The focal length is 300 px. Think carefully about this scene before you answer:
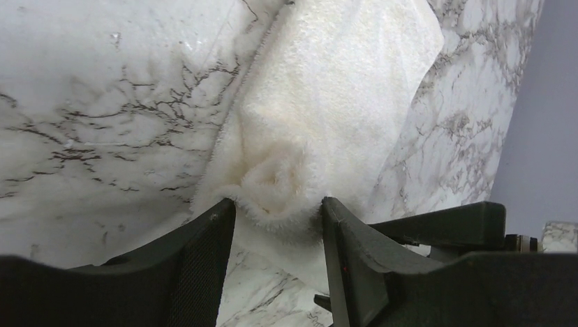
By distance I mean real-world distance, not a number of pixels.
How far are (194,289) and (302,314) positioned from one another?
0.650 feet

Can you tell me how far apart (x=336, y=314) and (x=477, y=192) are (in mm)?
596

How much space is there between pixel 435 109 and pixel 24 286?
375 millimetres

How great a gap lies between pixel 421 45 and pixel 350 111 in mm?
87

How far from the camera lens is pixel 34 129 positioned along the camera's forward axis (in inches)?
4.14

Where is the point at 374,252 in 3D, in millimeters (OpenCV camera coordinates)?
(22, 23, 78)

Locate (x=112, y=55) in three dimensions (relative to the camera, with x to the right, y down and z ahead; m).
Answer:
(-0.068, -0.041, 0.116)

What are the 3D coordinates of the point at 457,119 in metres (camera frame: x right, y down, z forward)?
(0.229, -0.060, 0.406)

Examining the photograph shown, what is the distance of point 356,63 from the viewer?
0.188 meters

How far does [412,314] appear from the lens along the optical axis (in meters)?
0.049

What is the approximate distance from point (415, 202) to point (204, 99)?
1.012 feet

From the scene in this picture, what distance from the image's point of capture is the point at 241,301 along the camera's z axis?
199mm

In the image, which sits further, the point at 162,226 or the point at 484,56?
the point at 484,56

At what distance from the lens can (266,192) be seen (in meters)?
0.155

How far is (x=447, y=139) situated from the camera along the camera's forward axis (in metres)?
0.395

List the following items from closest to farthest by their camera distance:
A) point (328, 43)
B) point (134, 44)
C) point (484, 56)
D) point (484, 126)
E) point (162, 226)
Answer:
point (134, 44) → point (162, 226) → point (328, 43) → point (484, 56) → point (484, 126)

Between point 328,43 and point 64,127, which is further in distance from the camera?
point 328,43

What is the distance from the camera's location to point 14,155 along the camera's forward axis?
103 millimetres

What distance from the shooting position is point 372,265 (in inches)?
2.62

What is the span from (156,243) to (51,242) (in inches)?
2.38

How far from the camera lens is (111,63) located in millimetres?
116

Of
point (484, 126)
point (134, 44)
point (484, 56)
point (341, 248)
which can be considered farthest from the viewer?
point (484, 126)
